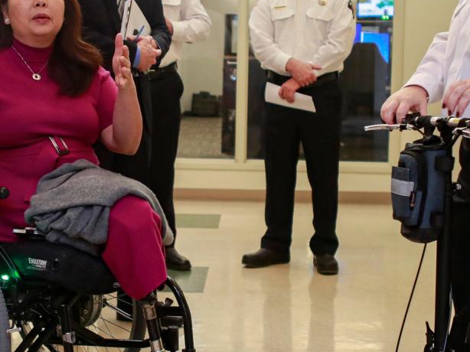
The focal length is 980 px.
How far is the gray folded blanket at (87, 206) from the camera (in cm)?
237.9
